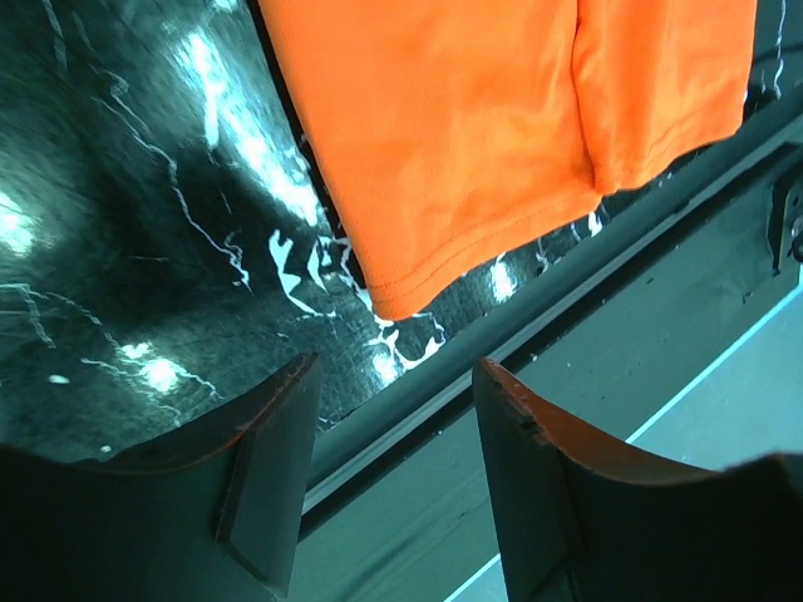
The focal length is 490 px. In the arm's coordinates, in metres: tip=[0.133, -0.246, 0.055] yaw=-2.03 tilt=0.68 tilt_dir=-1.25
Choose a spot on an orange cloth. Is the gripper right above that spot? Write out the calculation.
Orange cloth: at (469, 124)
Going straight down, the gripper lands at: (338, 314)
Offset right in the picture ≈ 0.050 m
Offset up in the picture ≈ 0.068 m
Picture right, in the arm's axes = (cos(yaw), sin(yaw)) = (cos(-2.03), sin(-2.03)) = (-0.443, -0.896)
Picture up, in the arm's axes = (-sin(yaw), cos(yaw)) = (0.896, -0.443)
Move = offset right · picture right + offset up · picture up = 0.050 · (-0.443, -0.896) + 0.068 · (0.896, -0.443) = (0.039, -0.075) m
Target = tip + move = (0.133, -0.246) + (0.039, -0.075) = (0.172, -0.321) m
Length of the move = √(0.039² + (-0.075)²) = 0.085 m
Lined up (within 0.02 m)? 0.085 ≥ 0.02, so no
